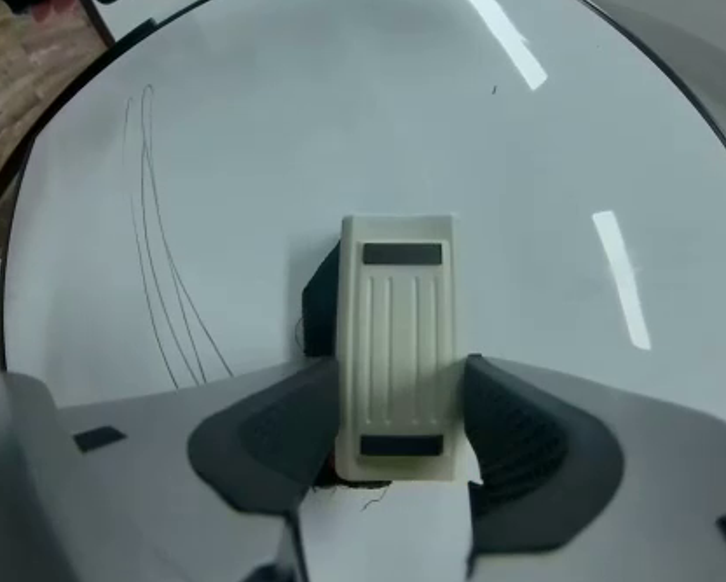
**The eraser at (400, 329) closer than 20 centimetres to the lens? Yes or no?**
Yes

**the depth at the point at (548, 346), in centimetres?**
10.8

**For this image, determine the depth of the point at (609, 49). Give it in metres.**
0.114

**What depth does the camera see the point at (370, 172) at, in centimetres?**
13.5

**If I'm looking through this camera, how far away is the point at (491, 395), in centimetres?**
7.7

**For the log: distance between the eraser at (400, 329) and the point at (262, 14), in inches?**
13.4

